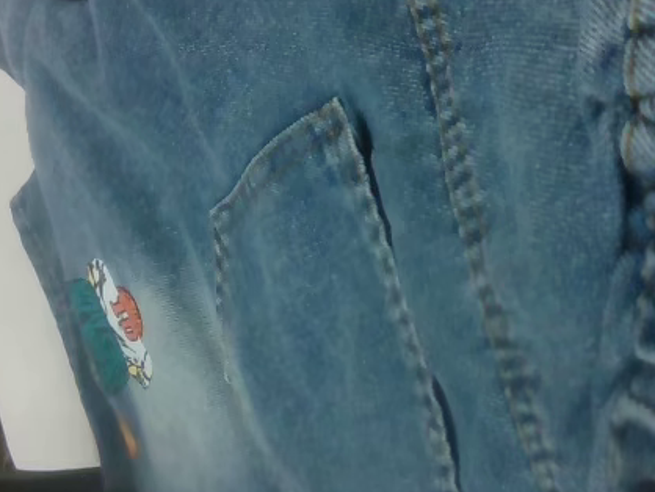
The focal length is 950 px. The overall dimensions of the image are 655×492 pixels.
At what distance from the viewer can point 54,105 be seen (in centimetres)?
37.5

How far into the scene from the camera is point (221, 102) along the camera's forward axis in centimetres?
26.8

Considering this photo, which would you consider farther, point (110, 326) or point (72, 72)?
point (110, 326)

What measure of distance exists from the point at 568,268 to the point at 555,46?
0.125ft

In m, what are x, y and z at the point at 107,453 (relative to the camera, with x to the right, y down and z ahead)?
(-0.119, 0.112, 0.514)

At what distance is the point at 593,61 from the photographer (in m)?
0.150

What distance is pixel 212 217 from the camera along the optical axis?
30.5 centimetres

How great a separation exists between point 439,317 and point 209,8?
0.099 metres

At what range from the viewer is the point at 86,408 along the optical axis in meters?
0.529

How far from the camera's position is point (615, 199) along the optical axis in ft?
0.501

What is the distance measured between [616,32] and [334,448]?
6.49 inches

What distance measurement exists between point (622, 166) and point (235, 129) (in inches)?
5.58

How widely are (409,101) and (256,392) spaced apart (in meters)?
0.141

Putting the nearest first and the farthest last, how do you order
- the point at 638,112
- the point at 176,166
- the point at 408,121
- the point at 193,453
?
the point at 638,112, the point at 408,121, the point at 176,166, the point at 193,453

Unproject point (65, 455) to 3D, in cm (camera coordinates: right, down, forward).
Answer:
(-18.7, 15.0, 68.0)

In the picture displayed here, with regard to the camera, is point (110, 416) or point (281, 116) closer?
point (281, 116)

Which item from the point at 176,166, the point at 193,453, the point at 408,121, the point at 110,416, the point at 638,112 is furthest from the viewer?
the point at 110,416

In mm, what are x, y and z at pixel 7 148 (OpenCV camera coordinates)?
(-201, -61, 609)

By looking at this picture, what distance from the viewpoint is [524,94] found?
16.8 centimetres

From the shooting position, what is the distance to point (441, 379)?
21.9cm

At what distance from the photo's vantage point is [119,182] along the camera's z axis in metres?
0.354

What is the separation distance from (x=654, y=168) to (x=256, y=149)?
13.9 centimetres

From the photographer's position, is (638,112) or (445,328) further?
(445,328)
